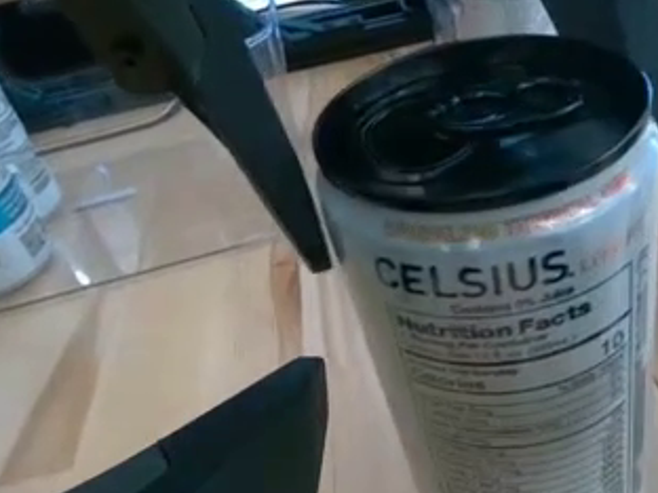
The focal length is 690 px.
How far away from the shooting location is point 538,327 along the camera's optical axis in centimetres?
9.8

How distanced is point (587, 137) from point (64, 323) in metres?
0.326

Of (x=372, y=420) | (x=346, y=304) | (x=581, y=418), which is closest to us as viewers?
(x=581, y=418)

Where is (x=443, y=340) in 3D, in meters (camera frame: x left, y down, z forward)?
(-0.018, 0.014, 0.103)

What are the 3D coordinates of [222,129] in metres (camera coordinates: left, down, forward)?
(0.018, -0.020, 0.123)

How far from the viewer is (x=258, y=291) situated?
0.347 m

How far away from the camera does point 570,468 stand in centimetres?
11.7

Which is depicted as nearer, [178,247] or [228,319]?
[228,319]

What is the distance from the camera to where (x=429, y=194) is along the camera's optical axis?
9.2cm

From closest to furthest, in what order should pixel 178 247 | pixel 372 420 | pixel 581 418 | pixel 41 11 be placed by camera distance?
1. pixel 581 418
2. pixel 41 11
3. pixel 372 420
4. pixel 178 247

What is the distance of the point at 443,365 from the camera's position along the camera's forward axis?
0.107 meters

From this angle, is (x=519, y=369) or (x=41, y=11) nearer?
(x=519, y=369)

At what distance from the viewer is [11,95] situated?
1.841 ft

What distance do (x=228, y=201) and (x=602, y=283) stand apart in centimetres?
34.0

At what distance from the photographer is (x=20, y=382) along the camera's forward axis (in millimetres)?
338

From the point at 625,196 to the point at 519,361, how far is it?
30mm

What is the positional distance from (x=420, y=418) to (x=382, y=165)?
1.84 inches

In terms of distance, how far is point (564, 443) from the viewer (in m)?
0.113

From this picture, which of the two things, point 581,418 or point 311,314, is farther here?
point 311,314

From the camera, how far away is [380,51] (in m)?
0.561

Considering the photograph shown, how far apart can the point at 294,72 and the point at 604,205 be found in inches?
19.66

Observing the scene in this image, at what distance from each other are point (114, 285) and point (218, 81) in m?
0.278

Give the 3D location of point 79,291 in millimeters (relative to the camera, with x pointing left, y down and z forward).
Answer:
(130, 24, 387)
